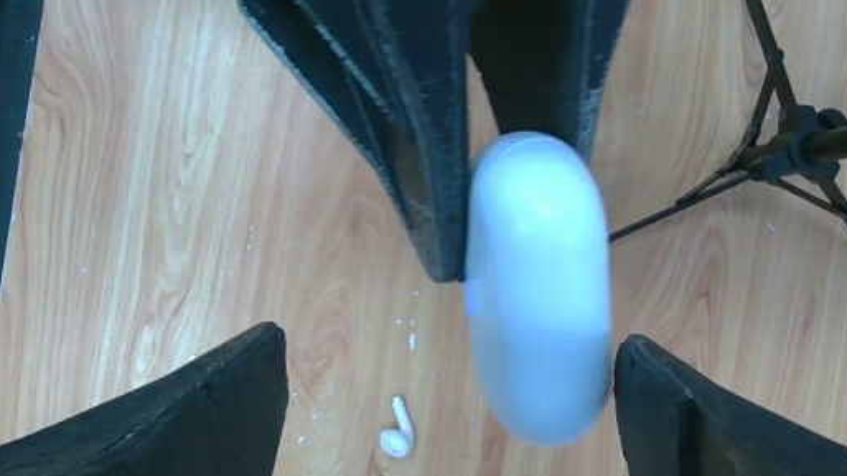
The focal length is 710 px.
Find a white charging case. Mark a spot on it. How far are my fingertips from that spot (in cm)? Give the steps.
Where the fingertips would meet: pixel (449, 345), depth: about 14.9 cm
White charging case: pixel (534, 239), depth: about 13.4 cm
Ahead = object depth - fingertip depth = 13.4 - 14.9 = -1.5 cm
Right of the fingertips: about 1.7 cm
Down from the fingertips: about -2.2 cm
Distance = sqrt(ahead^2 + right^2 + down^2) = sqrt((-1.5)^2 + 1.7^2 + (-2.2)^2) = 3.2 cm
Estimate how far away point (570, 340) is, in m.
0.14
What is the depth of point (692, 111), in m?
0.41
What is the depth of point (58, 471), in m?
0.08
